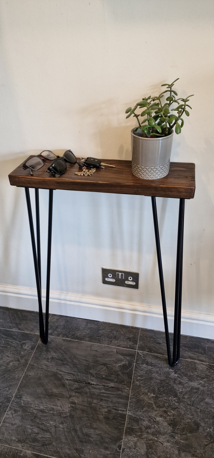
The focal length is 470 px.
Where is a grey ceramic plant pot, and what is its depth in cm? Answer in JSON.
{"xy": [150, 155], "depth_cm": 160.6}
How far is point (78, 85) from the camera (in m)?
1.73
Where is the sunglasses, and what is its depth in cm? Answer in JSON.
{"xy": [61, 163], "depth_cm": 172.0}
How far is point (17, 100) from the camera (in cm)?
182.1
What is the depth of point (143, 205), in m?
1.93
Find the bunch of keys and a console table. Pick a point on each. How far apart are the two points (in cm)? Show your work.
Bunch of keys: at (93, 163), depth ~ 175.0 cm
Console table: at (122, 186), depth ~ 165.1 cm
Difference across the image ~ 14.1 cm
Depth difference = 175.0 - 165.1 = 9.9 cm
Straight-line distance = sqrt(difference across the image**2 + depth difference**2) = sqrt(14.1**2 + 9.9**2) = 17.2 cm
